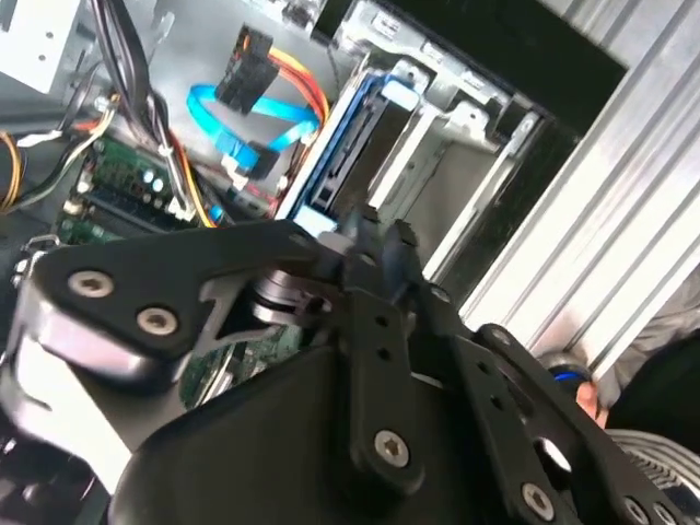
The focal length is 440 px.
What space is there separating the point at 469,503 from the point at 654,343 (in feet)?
2.553

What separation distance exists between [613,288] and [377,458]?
17.77 inches

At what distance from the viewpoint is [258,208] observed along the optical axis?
0.312 m

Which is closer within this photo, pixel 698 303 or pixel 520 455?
pixel 520 455

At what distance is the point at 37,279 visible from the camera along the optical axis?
0.217 ft

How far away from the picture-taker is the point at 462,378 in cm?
8.8

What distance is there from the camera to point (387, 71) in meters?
0.200

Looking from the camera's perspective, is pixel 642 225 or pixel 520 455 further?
pixel 642 225

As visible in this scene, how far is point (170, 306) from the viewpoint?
0.242 feet

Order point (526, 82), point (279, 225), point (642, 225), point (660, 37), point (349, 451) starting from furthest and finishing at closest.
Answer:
1. point (642, 225)
2. point (660, 37)
3. point (526, 82)
4. point (279, 225)
5. point (349, 451)

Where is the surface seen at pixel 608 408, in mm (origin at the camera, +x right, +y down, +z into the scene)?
(438, 249, 721)

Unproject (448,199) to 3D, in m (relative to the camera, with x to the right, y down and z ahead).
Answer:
(0.069, -0.041, 0.295)

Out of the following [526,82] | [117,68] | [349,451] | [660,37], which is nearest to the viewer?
[349,451]

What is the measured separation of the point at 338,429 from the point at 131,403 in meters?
0.032

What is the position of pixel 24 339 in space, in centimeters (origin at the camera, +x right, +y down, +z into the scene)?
(-5.1, 1.2, 6.8)

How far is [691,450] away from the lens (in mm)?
625

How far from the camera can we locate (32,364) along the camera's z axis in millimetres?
68

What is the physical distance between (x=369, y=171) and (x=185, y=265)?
147mm

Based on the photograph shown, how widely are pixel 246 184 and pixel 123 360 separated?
0.821ft

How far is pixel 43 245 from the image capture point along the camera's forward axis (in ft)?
1.104

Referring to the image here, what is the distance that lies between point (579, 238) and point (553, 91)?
258 mm

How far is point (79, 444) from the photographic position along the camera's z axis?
66 mm
